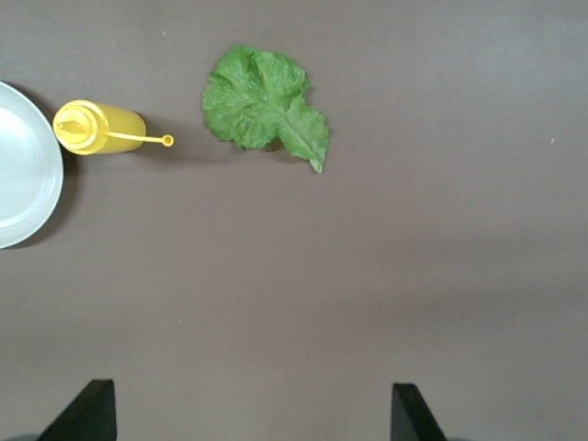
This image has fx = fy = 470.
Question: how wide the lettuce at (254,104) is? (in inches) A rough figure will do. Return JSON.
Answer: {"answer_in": 6}

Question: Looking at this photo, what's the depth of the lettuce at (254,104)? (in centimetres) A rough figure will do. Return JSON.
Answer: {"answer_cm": 54}

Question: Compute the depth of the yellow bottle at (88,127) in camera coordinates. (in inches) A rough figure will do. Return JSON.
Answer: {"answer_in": 16}

